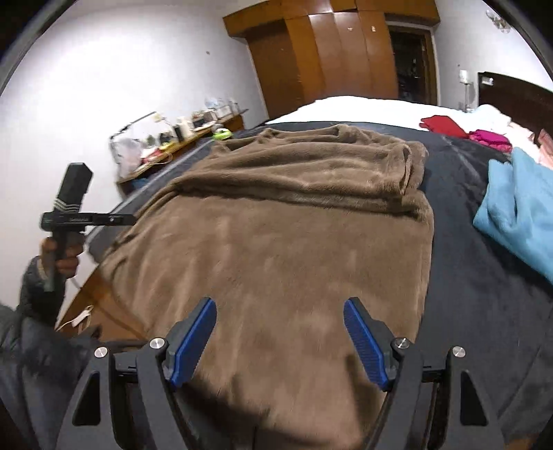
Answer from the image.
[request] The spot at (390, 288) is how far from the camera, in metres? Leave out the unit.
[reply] 0.16
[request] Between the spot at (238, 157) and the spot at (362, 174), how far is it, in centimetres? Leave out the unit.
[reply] 23
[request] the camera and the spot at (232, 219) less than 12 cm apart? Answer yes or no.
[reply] No
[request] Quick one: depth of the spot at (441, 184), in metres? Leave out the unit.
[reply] 0.25
